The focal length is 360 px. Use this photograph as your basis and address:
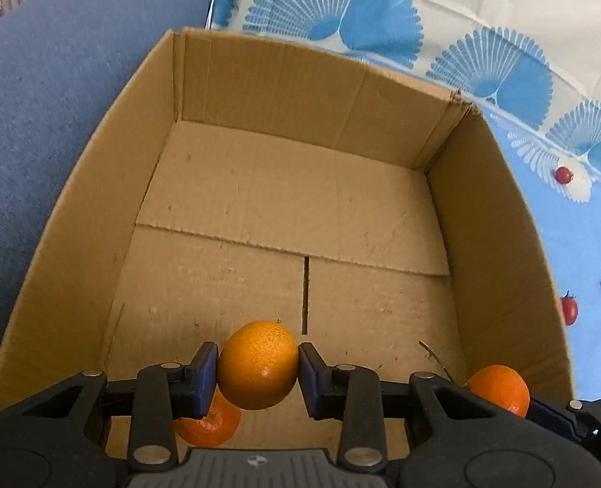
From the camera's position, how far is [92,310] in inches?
7.11

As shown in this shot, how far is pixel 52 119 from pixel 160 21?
7.31 inches

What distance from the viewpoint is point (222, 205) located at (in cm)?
28.2

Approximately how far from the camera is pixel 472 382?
136 mm

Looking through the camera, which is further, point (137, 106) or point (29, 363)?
point (137, 106)

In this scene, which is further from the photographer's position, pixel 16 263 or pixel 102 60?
pixel 102 60

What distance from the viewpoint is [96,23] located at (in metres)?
0.21

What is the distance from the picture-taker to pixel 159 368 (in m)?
0.09

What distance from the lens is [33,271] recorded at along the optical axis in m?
0.12

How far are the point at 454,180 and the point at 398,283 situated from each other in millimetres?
120

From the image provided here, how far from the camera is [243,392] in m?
0.12

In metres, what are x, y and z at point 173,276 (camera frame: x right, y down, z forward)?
(-0.089, 0.023, 0.240)

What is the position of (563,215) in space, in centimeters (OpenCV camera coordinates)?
(42.3, -5.2, 46.1)

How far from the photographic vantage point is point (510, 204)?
24.2cm

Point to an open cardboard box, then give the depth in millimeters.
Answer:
[285, 86], 298 millimeters

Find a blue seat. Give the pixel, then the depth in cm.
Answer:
(5,134), 13.4 cm

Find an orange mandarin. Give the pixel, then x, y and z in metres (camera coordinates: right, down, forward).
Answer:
(258,363), at (-0.015, 0.042, 0.121)

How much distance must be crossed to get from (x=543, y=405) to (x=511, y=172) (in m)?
0.18

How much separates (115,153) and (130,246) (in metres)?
0.08

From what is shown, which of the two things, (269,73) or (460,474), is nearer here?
(460,474)
